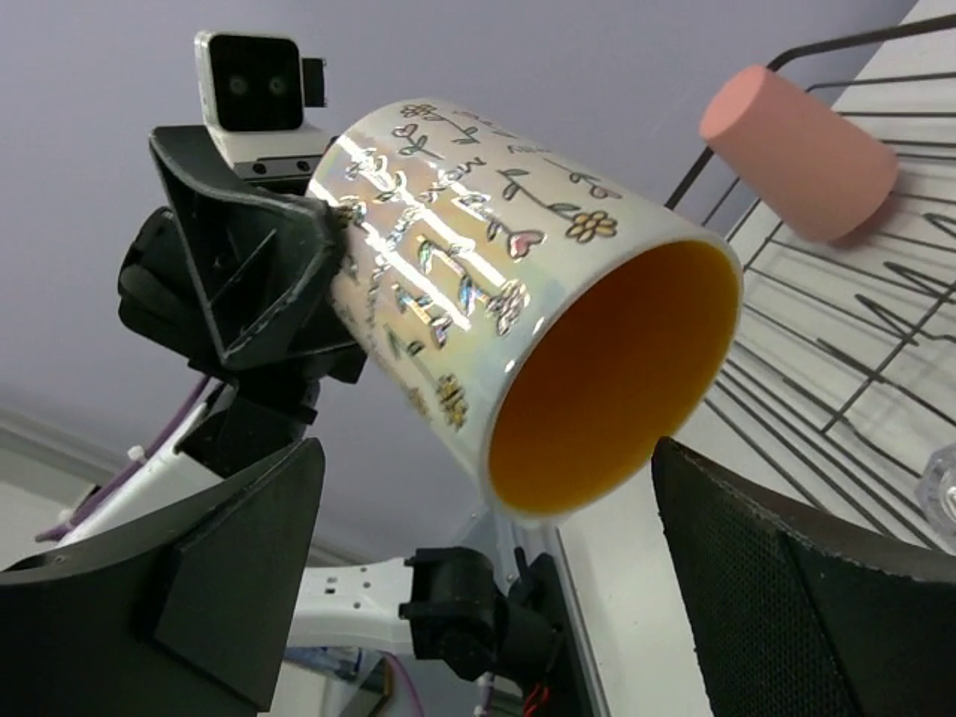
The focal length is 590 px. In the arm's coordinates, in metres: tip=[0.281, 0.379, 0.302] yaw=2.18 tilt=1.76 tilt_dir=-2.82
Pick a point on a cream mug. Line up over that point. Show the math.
Cream mug: at (548, 314)
Spot straight below the gripper: (484, 438)
Error right in the image ~ 0.042 m
Error up in the image ~ -0.015 m (measured parallel to the ground, though from here the point appears above the landing spot)
Image right, in the arm's axes = (cos(yaw), sin(yaw)) = (cos(2.18), sin(2.18)) = (-0.572, 0.820)
Image up, in the arm's axes = (-sin(yaw), cos(yaw)) = (-0.820, -0.572)
Move = error right * image right + error up * image up = 0.042 * (-0.572, 0.820) + (-0.015) * (-0.820, -0.572) = (-0.012, 0.043) m
Goal = tip + move = (0.281, 0.379) + (-0.012, 0.043) = (0.269, 0.422) m
Length of the move = sqrt((-0.012)**2 + 0.043**2) = 0.045 m
Lined up before the move (within 0.02 m)? 0.045 >= 0.02, so no
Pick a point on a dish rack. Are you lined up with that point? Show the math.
Dish rack: at (834, 387)
Spot straight below the gripper: (484, 438)
Error right in the image ~ 0.036 m
Error up in the image ~ 0.225 m
Image right, in the arm's axes = (cos(yaw), sin(yaw)) = (cos(2.18), sin(2.18)) = (-0.572, 0.820)
Image up, in the arm's axes = (-sin(yaw), cos(yaw)) = (-0.820, -0.572)
Move = error right * image right + error up * image up = 0.036 * (-0.572, 0.820) + 0.225 * (-0.820, -0.572) = (-0.205, -0.099) m
Goal = tip + move = (0.281, 0.379) + (-0.205, -0.099) = (0.076, 0.280) m
Length of the move = sqrt((-0.205)**2 + (-0.099)**2) = 0.228 m
Lined up (within 0.02 m)? 0.228 >= 0.02, so no
